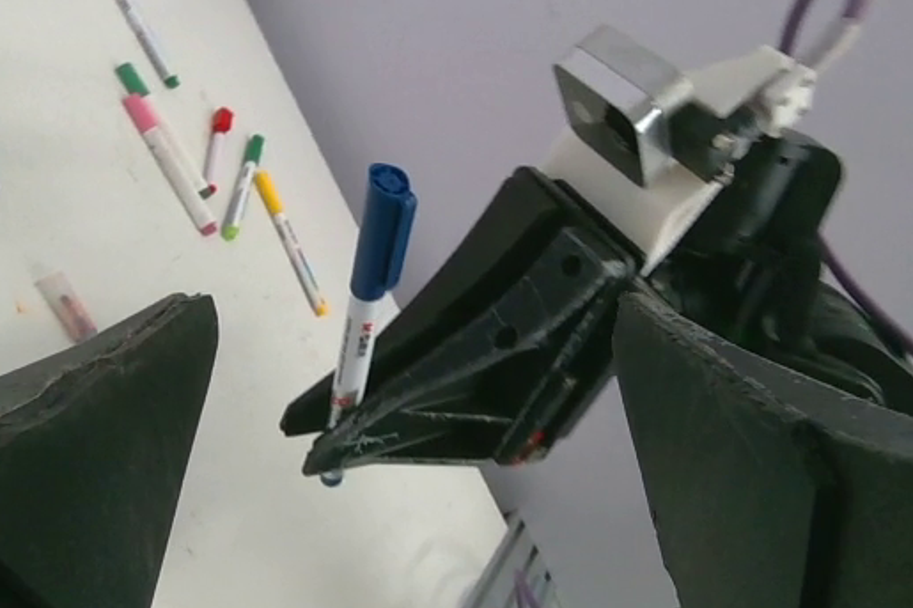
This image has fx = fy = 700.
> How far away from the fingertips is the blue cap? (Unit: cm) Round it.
4
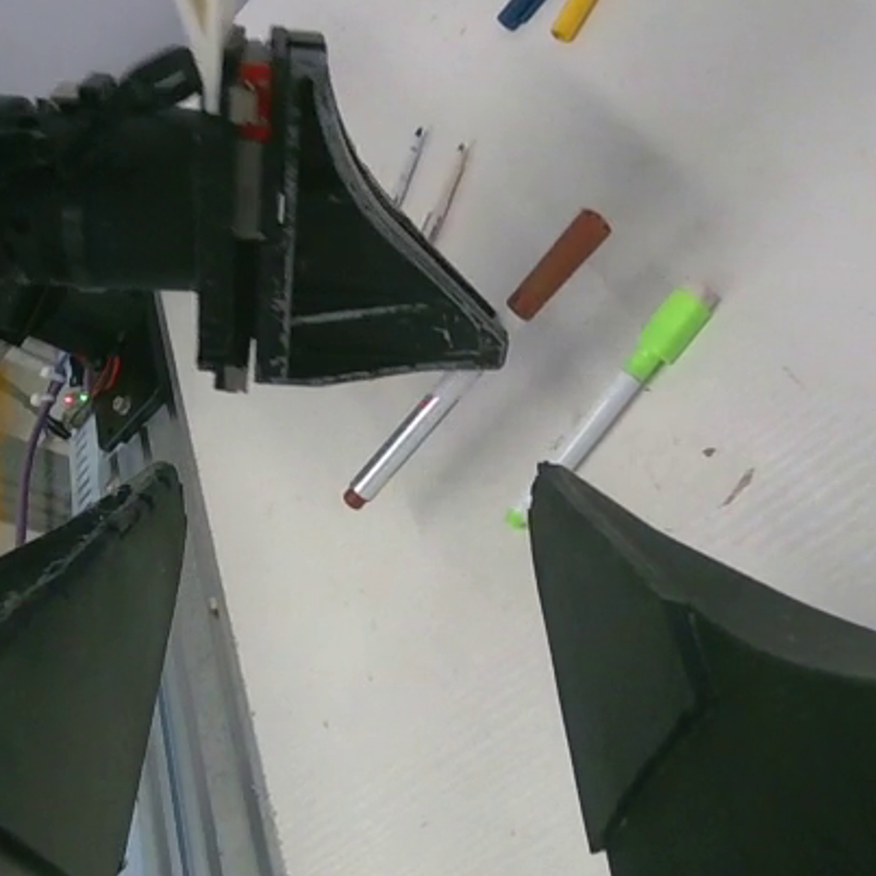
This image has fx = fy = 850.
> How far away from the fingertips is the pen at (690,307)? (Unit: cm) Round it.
20
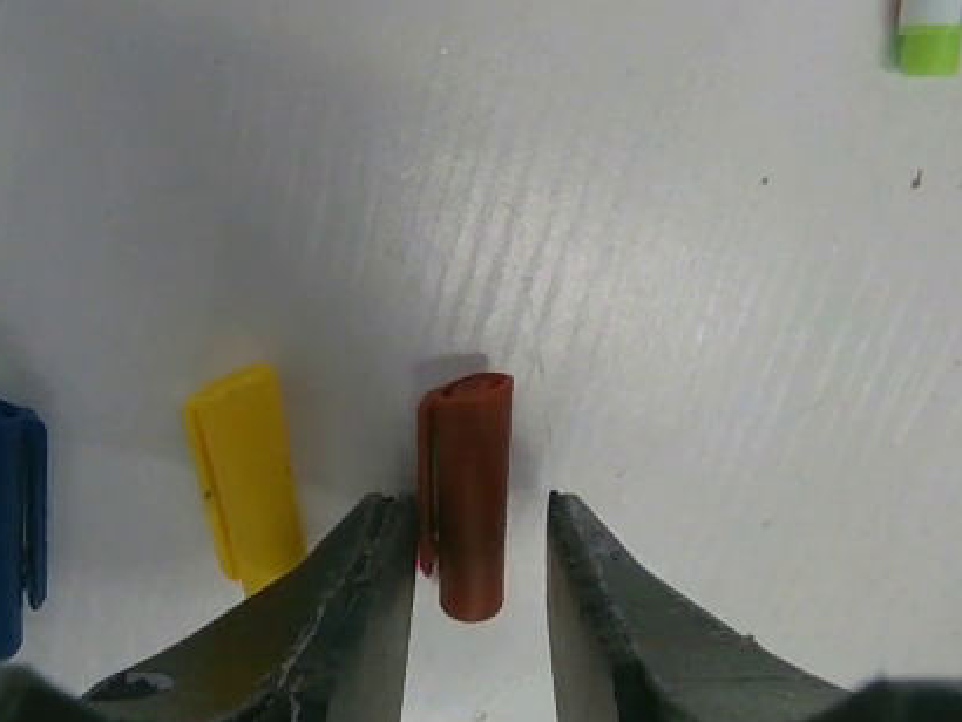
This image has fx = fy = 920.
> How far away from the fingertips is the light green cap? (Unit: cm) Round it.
10
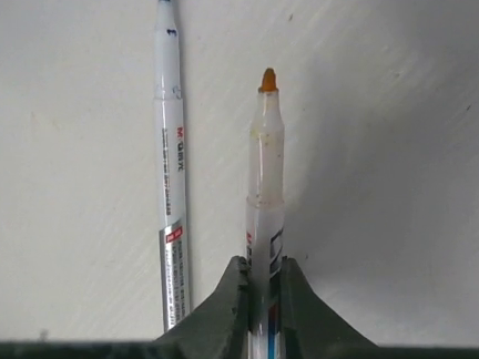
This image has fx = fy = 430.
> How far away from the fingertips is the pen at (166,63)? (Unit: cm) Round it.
7
